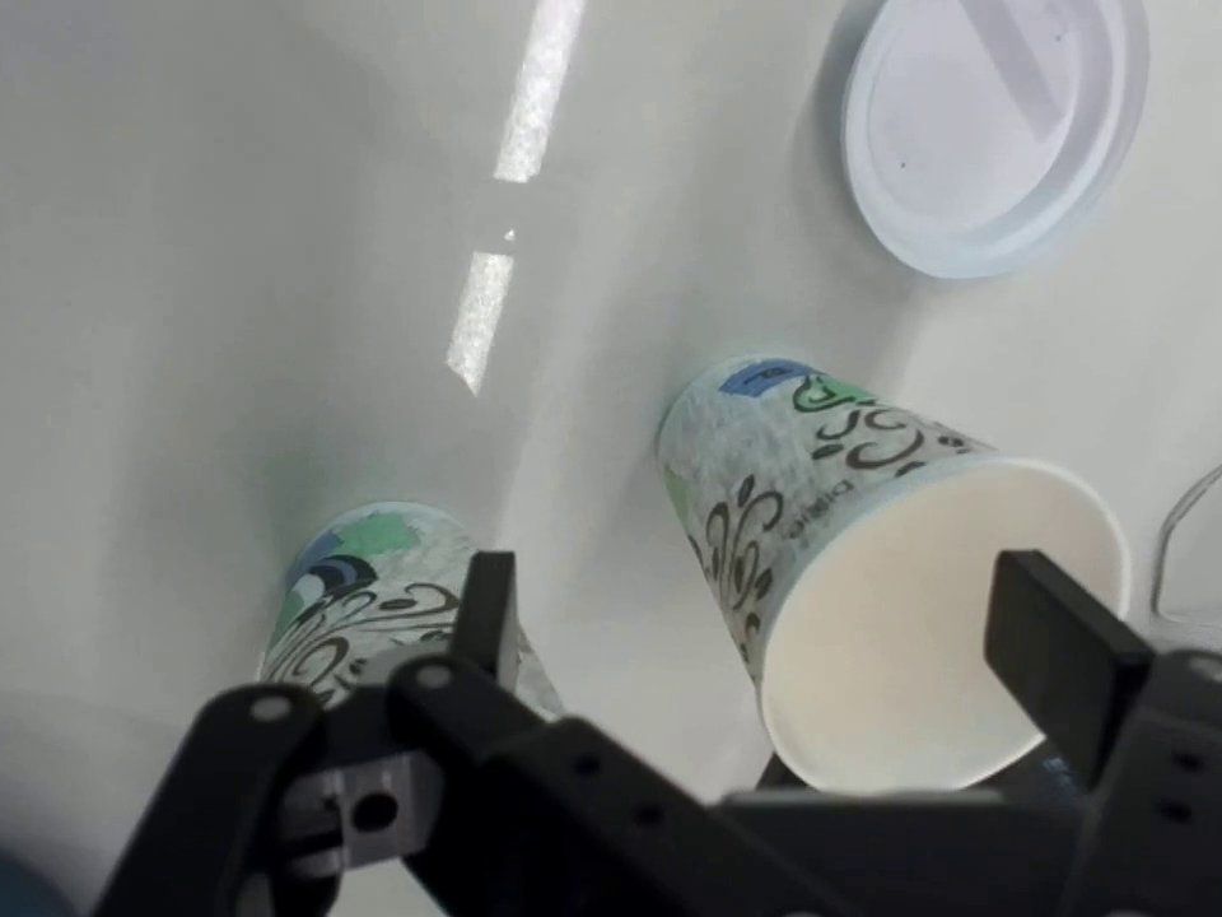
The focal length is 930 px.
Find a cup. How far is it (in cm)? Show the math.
Pixel: (854, 511)
Opposite edges: (791, 769), (932, 420)
Size in pixels = √((932 − 791)² + (769 − 420)²) = 376 px
Real size ≈ 8.3 cm
Distance = focal length × real size / size in pixels = 930 × 8.3 / 376 = 20.5 cm
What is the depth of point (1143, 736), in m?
0.10
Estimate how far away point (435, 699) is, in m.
0.11
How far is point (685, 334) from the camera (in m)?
0.28
